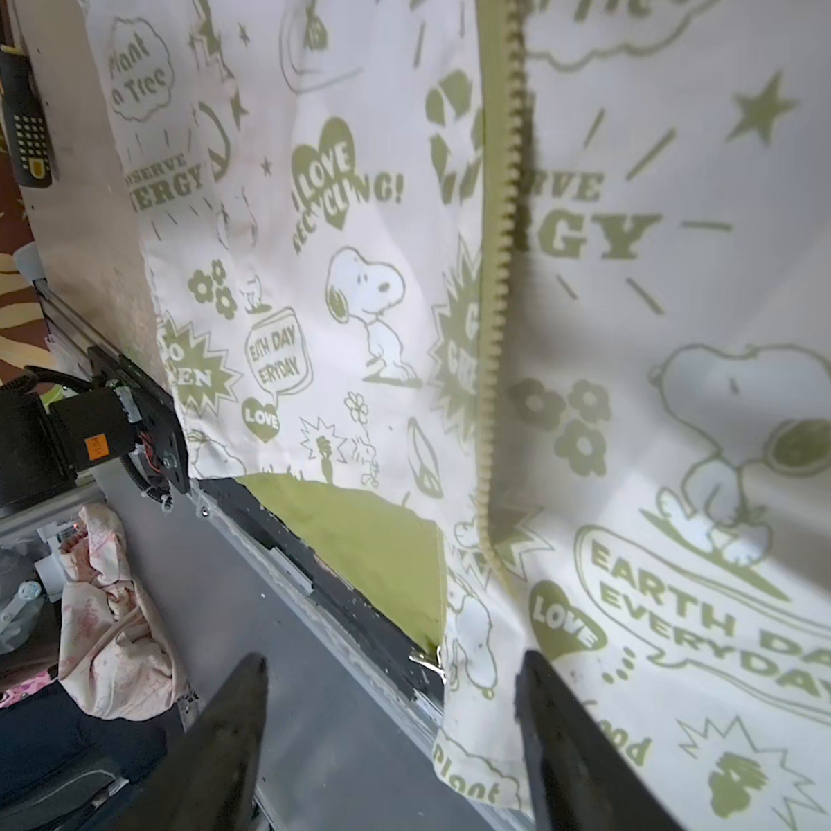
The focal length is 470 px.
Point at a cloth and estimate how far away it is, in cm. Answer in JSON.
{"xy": [121, 676], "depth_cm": 61.9}
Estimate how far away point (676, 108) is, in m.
0.09
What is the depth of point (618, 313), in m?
0.11
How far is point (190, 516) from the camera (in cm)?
44.2
